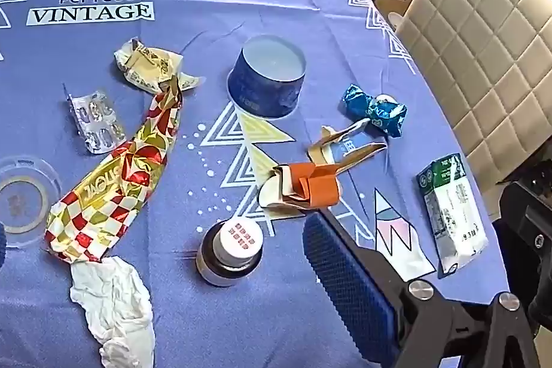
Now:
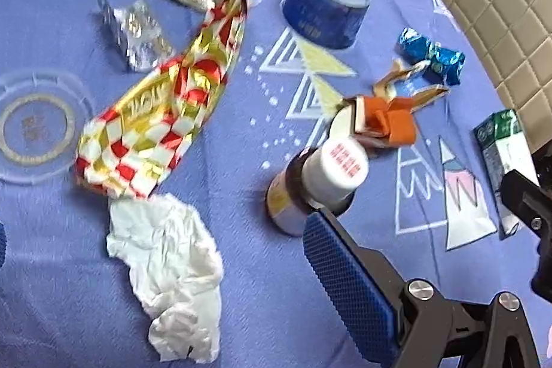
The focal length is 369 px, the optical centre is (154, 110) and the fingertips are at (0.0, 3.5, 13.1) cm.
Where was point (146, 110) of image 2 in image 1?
[101, 190]
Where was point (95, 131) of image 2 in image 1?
[59, 211]
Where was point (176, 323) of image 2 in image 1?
[114, 351]
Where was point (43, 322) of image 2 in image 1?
[28, 349]
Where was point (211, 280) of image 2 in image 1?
[142, 322]
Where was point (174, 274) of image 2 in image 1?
[120, 316]
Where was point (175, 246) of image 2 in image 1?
[120, 295]
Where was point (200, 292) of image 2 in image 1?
[135, 330]
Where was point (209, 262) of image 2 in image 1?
[141, 309]
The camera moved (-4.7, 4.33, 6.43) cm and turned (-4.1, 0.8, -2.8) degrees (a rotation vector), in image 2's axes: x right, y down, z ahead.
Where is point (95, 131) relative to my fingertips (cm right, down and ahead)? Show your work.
In image 1: (59, 211)
Lens distortion: too large to triangulate
Depth by eye ≈ 21.1 cm
Right of the camera = (x − centre x) × depth / focal length = (95 − 154) × 21.1 / 369 = -3.4 cm
Down from the camera = (y − centre y) × depth / focal length = (131 − 110) × 21.1 / 369 = 1.2 cm
Offset = (right, down, depth) − fingertips = (-3.4, 1.2, 21.1) − (0.0, 3.5, 13.1) = (-3.4, -2.3, 8.0) cm
Between the fingers? no
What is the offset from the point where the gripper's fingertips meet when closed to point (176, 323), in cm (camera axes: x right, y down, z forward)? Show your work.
In image 1: (114, 351)
Lens distortion: too large to triangulate
Depth by eye ≈ 15.4 cm
Right of the camera ≈ 1.0 cm
Down from the camera ≈ 10.1 cm
Offset = (right, down, depth) − fingertips = (1.0, 10.1, 15.4) − (0.0, 3.5, 13.1) = (1.0, 6.6, 2.3) cm
Between the fingers? no
